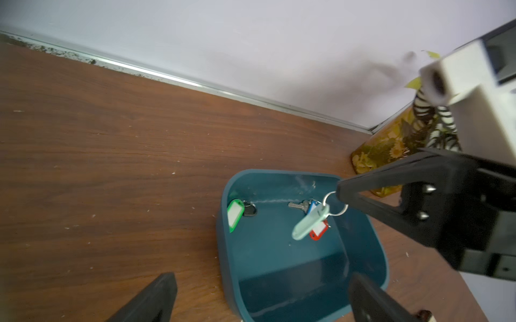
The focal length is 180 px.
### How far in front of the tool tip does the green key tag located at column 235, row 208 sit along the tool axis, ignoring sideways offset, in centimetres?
Still 14.1 centimetres.

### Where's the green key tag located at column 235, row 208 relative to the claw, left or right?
Looks like left.

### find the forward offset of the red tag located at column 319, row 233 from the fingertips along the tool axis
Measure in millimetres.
172 millimetres forward.

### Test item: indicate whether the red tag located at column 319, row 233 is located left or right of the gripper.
Hmm, right.

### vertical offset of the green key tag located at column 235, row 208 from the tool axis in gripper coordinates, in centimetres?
The gripper should go 6.6 centimetres down.

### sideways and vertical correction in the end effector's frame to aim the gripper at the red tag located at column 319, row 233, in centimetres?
Move the gripper 10.6 centimetres right and 13.7 centimetres down.

